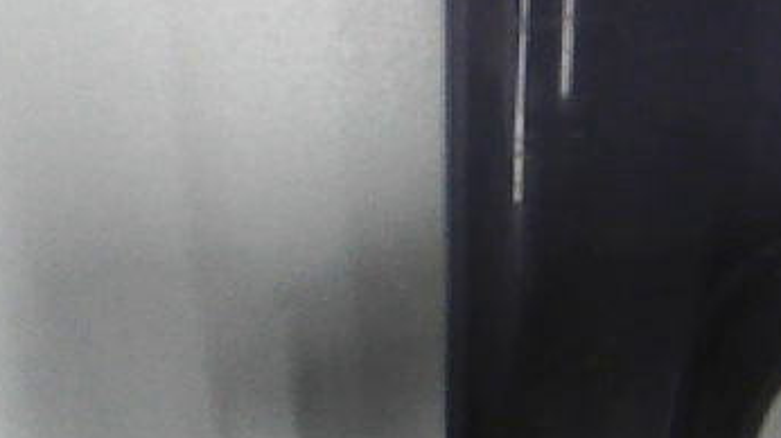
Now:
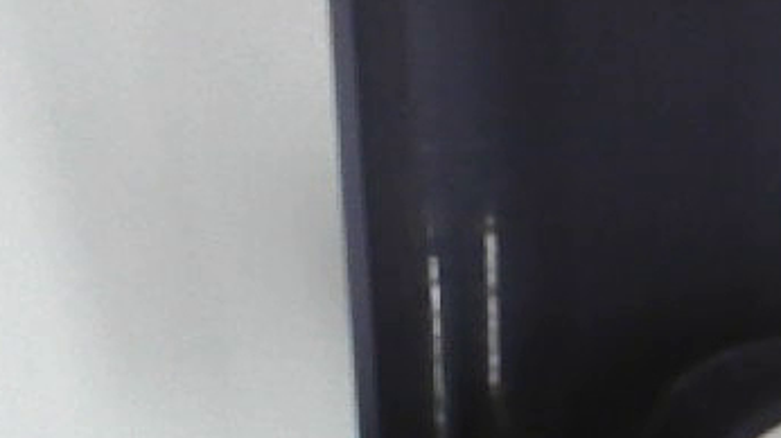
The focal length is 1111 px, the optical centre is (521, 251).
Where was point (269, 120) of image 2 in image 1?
[102, 182]
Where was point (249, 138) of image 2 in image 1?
[75, 204]
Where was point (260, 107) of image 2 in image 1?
[88, 164]
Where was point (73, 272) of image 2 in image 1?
out of view
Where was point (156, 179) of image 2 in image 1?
out of view
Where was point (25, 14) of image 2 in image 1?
out of view
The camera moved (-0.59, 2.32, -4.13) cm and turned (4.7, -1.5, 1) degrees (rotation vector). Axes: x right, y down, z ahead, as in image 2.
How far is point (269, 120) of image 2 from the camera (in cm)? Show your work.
In image 1: (102, 182)
Lens distortion: small
Without the rotation = (102, 182) rotated by (-4.7, 1.5, -1) degrees = (135, 280)
Shift in y = 280 - 120 = 160 px
Pixels from centre = 280 - 251 = 29 px
Depth = (focal length * move down - pixels from centre * move ahead) / shift = (1111 * 2.32 - 29 * (-4.13)) / 160 = (2577.52 - (-119.77)) / 160 = 2697.29 / 160 = 16.9 cm
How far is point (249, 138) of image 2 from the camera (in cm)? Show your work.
In image 1: (75, 204)
Lens distortion: small
Without the rotation = (75, 204) rotated by (-4.7, 1.5, -1) degrees = (108, 303)
Shift in y = 303 - 138 = 165 px
Pixels from centre = 303 - 251 = 52 px
Depth = (focal length * move down - pixels from centre * move ahead) / shift = (1111 * 2.32 - 52 * (-4.13)) / 165 = (2577.52 - (-214.76)) / 165 = 2792.28 / 165 = 16.9 cm
